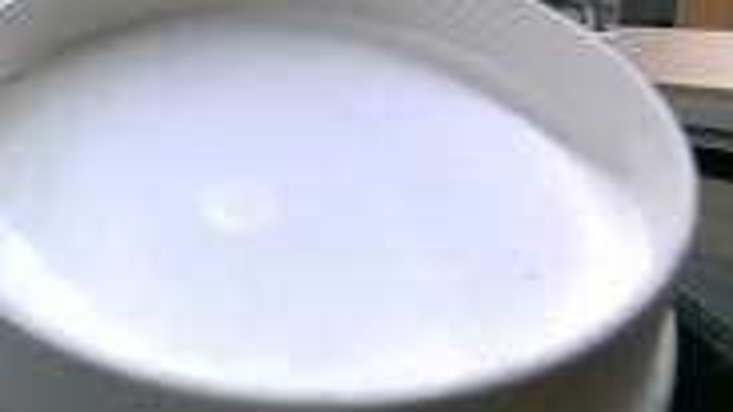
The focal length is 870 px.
the spot at (570,6) distance to camera:
204.3 centimetres
the spot at (70,286) observed depth:
6.7 centimetres
the spot at (714,246) vs the spot at (470,102) farther:
the spot at (714,246)
distance from camera to the spot at (426,142):
8.5 centimetres
camera-to-spot at (158,82) distance:
8.6 centimetres
measured distance the spot at (570,6) to the spot at (714,246):
67.4 centimetres
